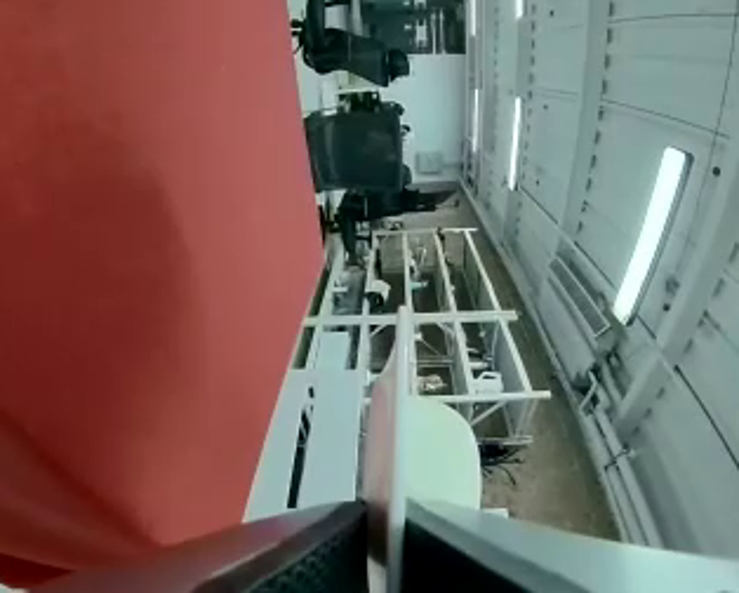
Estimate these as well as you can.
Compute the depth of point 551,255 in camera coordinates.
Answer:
4.00m.
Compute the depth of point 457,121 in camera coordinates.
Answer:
5.21m.
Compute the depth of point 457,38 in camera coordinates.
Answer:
4.82m.
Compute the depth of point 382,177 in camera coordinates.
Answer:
2.24m.
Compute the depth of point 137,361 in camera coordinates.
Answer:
0.20m.
